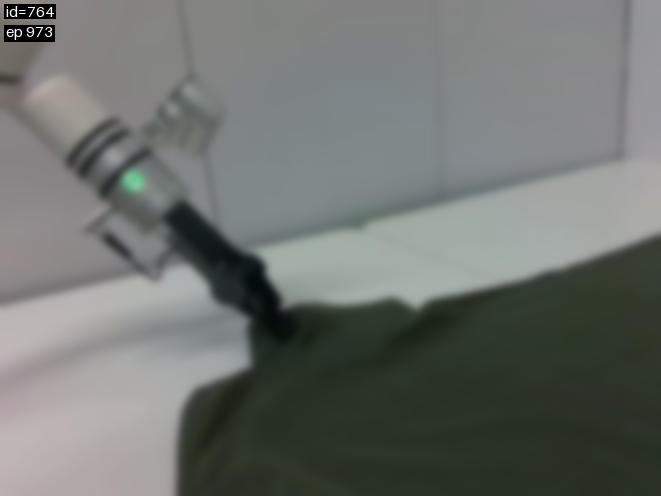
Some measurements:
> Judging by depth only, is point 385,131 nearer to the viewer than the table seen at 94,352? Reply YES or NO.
NO.
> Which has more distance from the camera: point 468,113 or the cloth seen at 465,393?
Point 468,113.
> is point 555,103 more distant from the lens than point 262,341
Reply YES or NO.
YES.
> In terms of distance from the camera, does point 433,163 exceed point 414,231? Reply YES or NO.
YES.
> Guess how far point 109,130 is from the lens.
Approx. 54.0 cm.
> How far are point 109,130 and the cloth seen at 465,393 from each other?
Approx. 36.3 cm.
